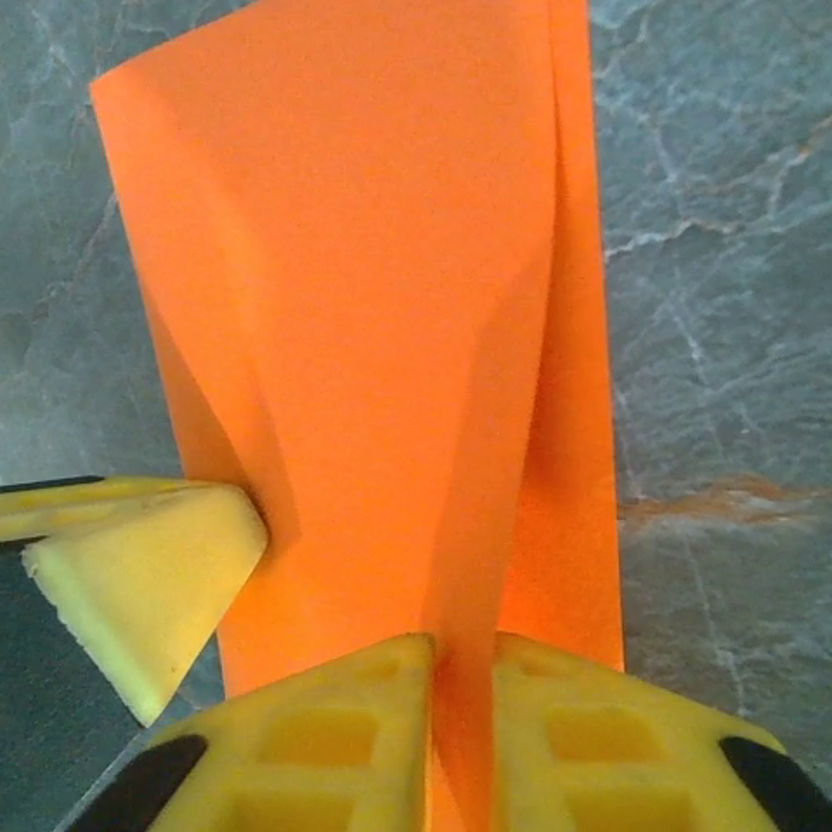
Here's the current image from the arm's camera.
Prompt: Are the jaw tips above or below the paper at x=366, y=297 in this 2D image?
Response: below

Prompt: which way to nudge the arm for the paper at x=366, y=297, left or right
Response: left

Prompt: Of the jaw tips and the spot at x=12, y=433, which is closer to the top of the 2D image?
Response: the spot at x=12, y=433

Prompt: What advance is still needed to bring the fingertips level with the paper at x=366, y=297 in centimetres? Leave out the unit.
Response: 3.2

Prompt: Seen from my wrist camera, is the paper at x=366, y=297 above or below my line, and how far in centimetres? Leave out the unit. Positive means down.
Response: -4.3

